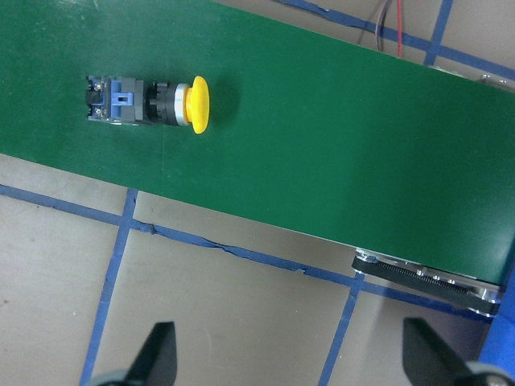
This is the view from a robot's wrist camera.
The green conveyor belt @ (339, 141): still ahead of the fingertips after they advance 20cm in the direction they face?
nope
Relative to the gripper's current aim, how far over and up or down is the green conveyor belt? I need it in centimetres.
4.8cm right, 8.6cm up
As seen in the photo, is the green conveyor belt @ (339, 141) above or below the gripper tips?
above
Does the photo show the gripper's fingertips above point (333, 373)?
yep
